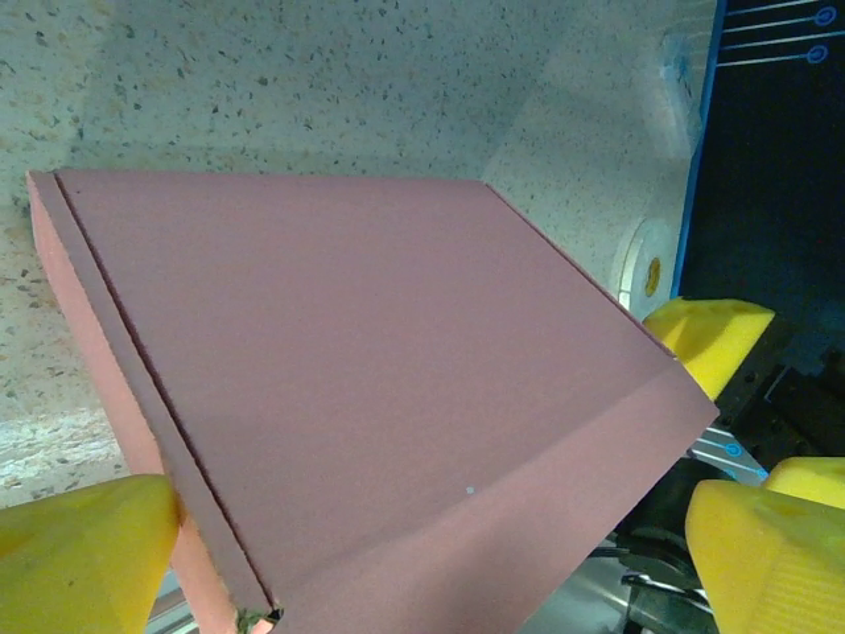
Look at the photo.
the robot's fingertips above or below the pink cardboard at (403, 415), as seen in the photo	below
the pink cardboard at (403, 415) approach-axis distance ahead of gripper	3 cm
